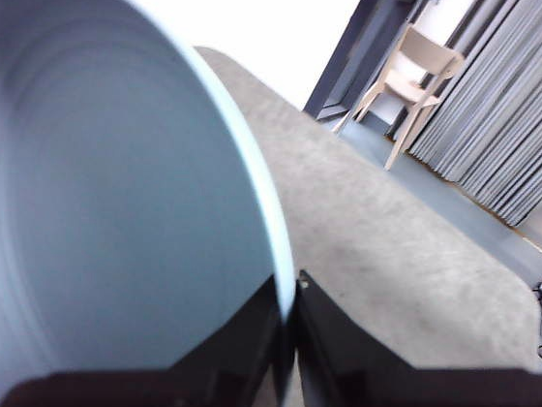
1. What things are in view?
Pale blue plate-like object, dark gripper, grey surface, wooden chair, grey curtain
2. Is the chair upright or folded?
The chair is unfolded and standing on its legs.
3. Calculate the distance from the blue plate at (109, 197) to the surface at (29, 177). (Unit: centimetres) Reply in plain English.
The blue plate at (109, 197) and the surface at (29, 177) are 4.9cm apart.
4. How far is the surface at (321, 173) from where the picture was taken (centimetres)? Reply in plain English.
The camera sees the surface at (321, 173) at a depth of 72.9cm.
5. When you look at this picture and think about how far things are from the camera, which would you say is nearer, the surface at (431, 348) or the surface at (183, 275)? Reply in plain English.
Out of the surface at (431, 348) and the surface at (183, 275), closest to the camera is the surface at (183, 275).
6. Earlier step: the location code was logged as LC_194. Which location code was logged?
The logged location code was LC_194.
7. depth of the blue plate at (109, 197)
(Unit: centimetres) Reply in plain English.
In camera coordinates, the blue plate at (109, 197) has a depth of 17.8cm.
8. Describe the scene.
A large, smooth pale blue object with a curved rim fills the left side, close to the camera, with dark gripper parts below it. Behind it is a mottled grey surface. A light wooden chair and a grey pleated curtain are in the background.
